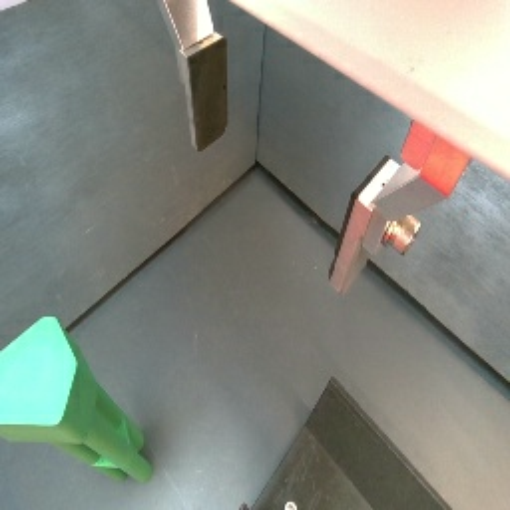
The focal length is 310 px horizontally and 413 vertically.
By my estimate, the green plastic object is 13.1 cm from the camera.
